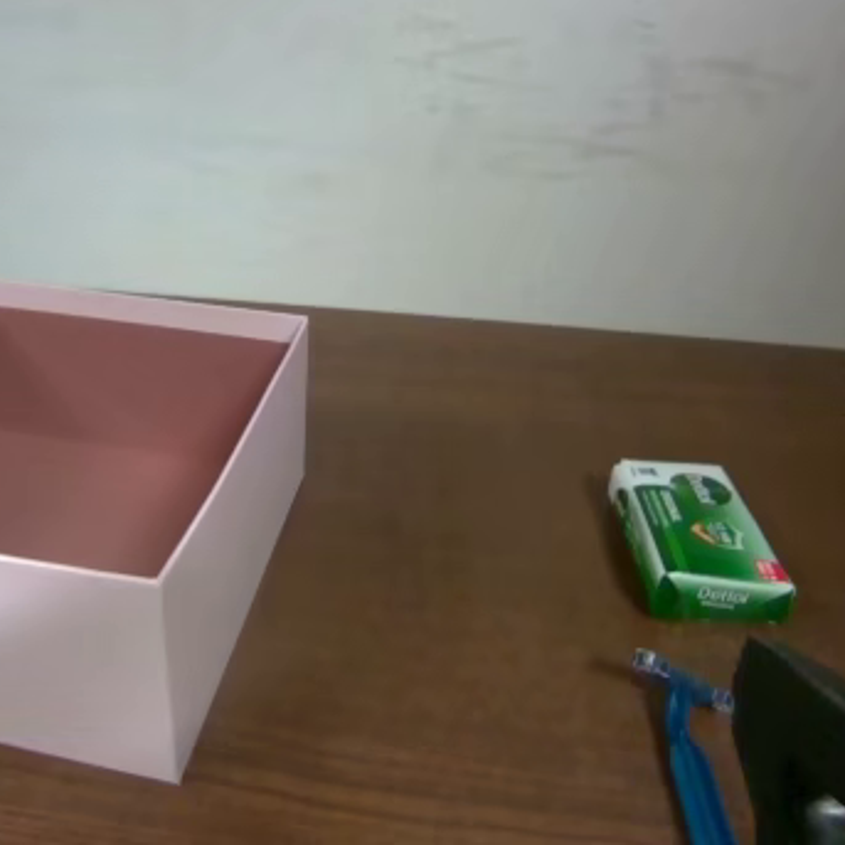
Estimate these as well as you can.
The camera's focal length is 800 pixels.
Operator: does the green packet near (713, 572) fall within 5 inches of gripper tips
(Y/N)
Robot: N
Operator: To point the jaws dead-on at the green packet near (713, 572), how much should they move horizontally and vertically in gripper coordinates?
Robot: 6.6 inches to the right, 5.3 inches down
